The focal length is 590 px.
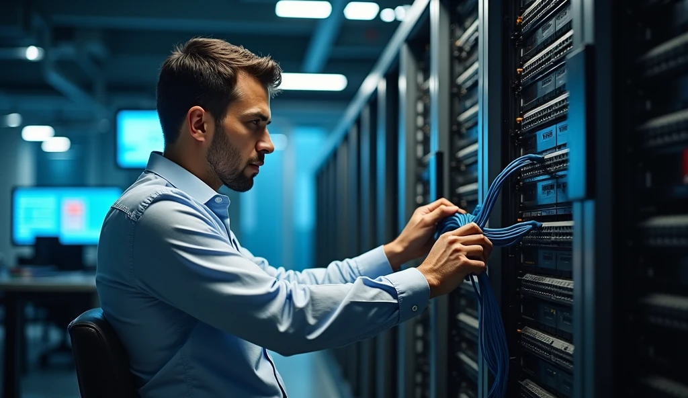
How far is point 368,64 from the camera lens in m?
6.79

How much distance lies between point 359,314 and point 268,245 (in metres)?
8.19

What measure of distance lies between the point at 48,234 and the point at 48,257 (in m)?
0.17

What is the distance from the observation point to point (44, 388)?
423cm

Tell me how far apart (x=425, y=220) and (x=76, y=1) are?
4.44m

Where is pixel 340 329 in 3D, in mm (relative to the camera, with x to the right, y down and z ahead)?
(-7, 258, 1170)

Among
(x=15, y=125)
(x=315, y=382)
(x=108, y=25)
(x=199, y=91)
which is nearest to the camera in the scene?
(x=199, y=91)

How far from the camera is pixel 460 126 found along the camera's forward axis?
1692 millimetres

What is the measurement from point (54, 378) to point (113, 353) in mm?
4006

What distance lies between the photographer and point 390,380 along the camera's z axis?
2520mm

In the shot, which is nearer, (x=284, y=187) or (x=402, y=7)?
(x=402, y=7)

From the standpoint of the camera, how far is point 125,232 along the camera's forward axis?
1.18 meters

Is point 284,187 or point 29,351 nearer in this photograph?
point 29,351

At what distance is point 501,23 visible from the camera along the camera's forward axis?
1285mm

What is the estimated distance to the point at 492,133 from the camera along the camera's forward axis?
130cm

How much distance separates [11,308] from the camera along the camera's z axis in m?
3.58

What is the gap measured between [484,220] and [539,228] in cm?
11

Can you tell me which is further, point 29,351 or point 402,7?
point 29,351

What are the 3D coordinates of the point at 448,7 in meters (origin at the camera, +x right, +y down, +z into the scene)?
(0.29, -0.54, 1.66)

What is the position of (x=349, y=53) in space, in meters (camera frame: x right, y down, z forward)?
(0.06, -1.57, 6.36)

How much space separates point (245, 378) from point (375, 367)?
1818mm

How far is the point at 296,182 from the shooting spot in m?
9.26

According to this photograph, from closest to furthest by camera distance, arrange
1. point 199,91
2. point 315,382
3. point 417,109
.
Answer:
point 199,91 < point 417,109 < point 315,382
